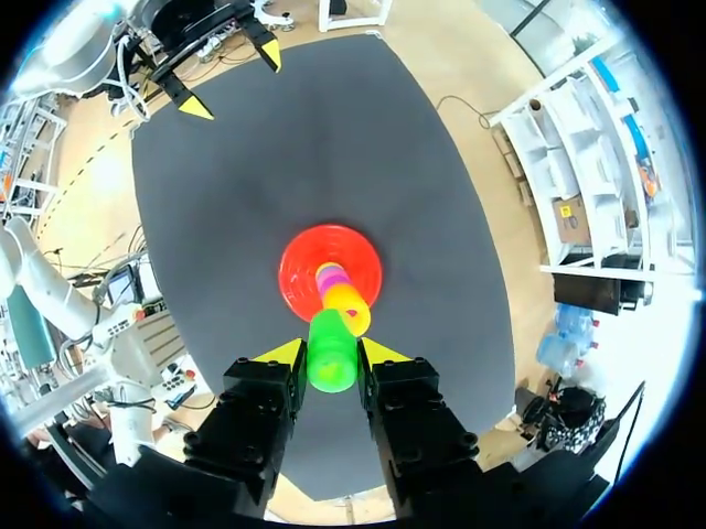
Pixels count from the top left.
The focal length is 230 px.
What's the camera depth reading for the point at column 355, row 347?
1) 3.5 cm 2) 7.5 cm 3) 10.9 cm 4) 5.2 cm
3)
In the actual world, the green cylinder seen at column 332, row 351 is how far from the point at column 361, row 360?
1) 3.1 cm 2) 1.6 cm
2)
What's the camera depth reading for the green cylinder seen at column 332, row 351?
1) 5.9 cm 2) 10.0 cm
2)
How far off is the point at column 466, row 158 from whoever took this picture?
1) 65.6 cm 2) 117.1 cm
2)
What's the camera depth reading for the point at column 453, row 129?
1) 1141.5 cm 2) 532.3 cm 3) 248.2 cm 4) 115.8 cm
4)
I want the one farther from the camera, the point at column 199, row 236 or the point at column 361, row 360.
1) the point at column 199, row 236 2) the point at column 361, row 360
1)
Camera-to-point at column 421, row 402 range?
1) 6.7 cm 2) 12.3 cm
1)
